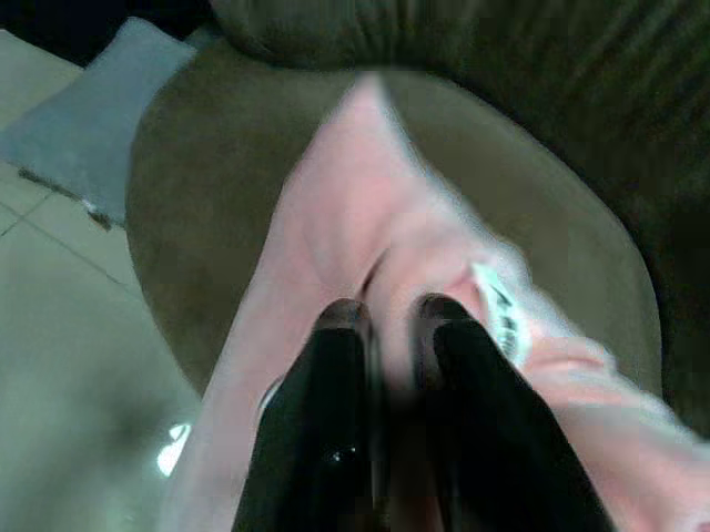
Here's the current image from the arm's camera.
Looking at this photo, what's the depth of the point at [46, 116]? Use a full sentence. The camera is separated from the point at [46, 116] by 82.0 cm.
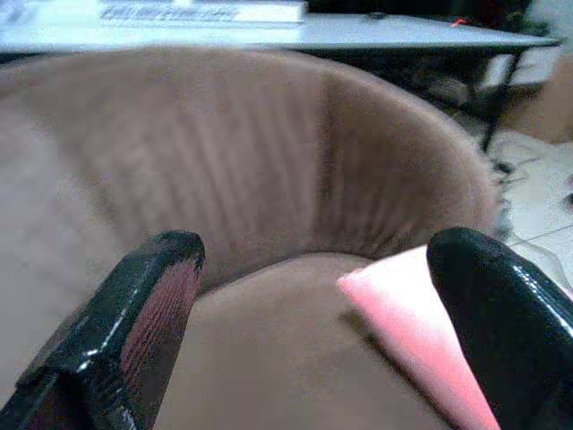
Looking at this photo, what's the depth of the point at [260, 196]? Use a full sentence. The camera is separated from the point at [260, 196] by 63.1 cm.
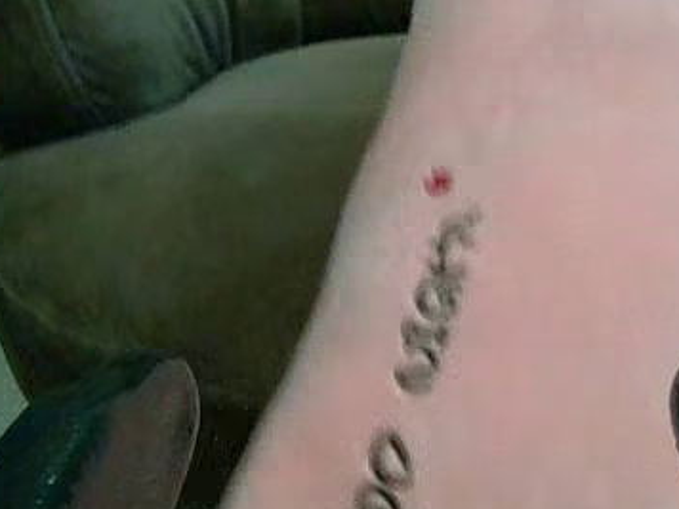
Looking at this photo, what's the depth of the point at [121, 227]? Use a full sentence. The camera is separated from the point at [121, 227] by 46.6 cm.
